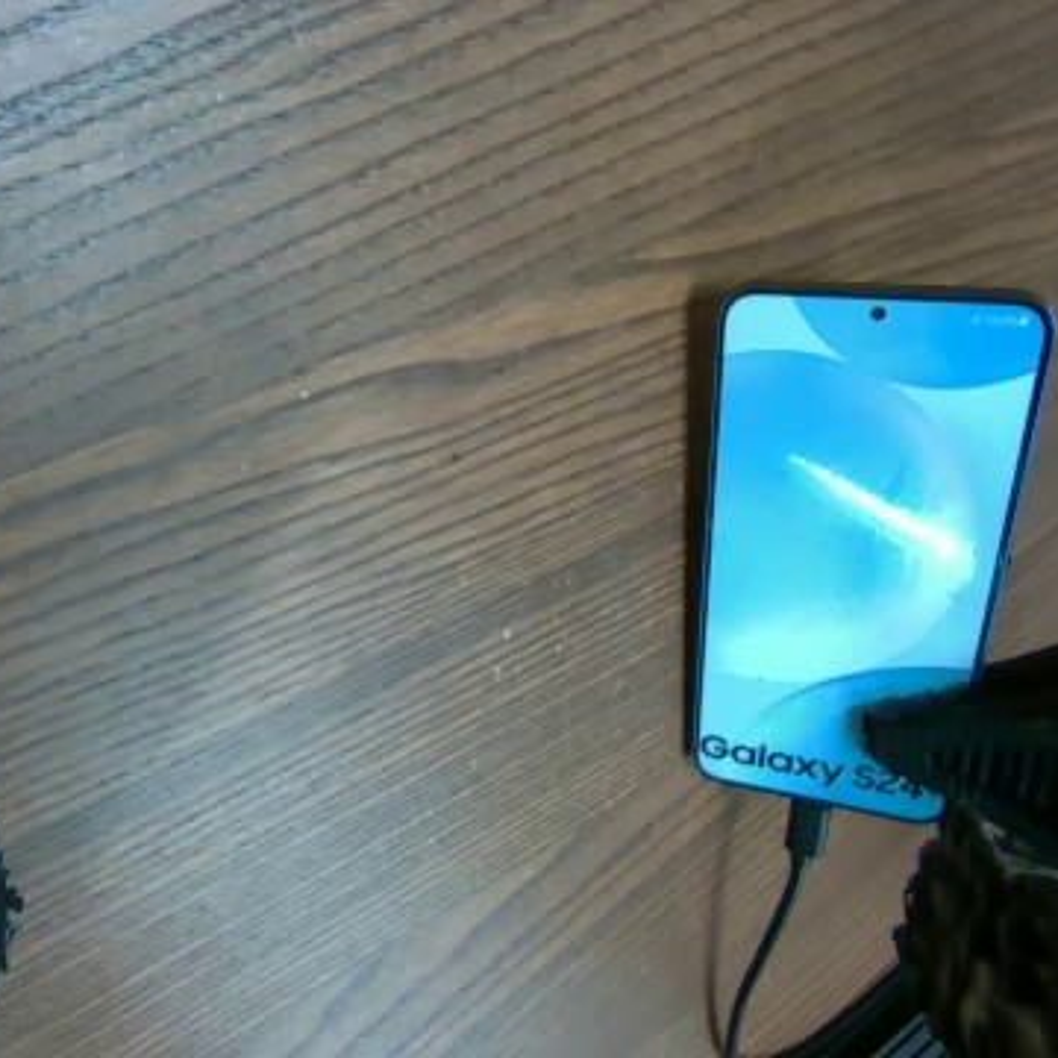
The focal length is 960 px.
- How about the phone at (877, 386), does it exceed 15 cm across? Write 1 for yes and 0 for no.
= 0
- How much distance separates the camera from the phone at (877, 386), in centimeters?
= 23.3
